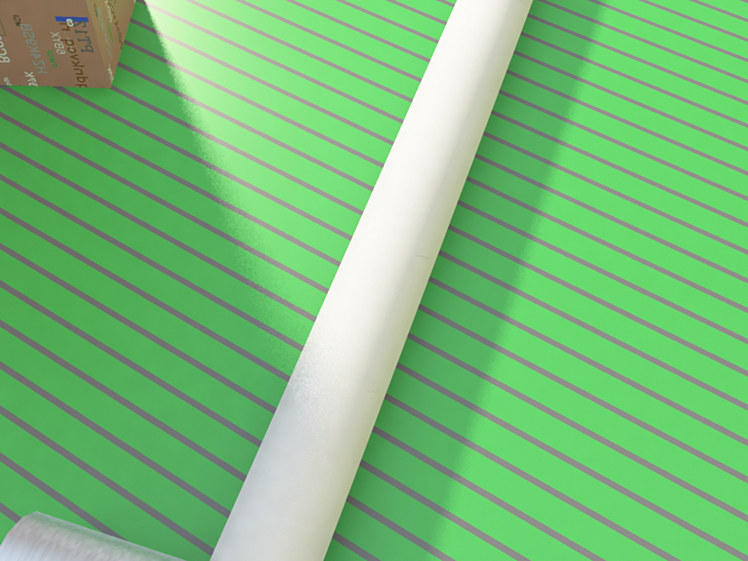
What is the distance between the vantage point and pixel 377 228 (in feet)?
0.938

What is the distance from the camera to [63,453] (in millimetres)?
273

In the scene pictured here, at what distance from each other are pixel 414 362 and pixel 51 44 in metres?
0.163

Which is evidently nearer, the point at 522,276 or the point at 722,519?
the point at 722,519

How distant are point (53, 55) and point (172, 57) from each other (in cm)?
4.2

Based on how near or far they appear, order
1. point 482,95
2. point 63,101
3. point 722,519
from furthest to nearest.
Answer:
point 63,101
point 482,95
point 722,519

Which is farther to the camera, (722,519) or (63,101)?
(63,101)

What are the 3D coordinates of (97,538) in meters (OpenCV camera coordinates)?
(-0.063, 0.059, 0.236)

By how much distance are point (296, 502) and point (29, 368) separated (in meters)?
0.098

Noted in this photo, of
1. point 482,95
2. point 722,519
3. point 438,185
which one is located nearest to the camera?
point 722,519

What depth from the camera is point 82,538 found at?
0.234 m

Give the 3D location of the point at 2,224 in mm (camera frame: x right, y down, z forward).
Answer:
(-115, -18, 320)

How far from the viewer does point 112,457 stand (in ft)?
0.894

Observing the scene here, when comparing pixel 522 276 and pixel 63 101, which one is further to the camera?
pixel 63 101

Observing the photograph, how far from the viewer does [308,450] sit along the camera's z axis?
245 mm

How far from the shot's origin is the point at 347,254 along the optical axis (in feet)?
0.941

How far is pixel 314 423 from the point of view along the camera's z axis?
0.818ft

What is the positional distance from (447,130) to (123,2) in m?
0.137

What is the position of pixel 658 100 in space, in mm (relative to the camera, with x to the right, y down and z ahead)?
(97, -61, 351)

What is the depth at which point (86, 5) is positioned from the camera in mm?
327

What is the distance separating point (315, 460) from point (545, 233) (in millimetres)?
114

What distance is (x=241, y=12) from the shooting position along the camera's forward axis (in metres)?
0.379

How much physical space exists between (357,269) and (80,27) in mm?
132
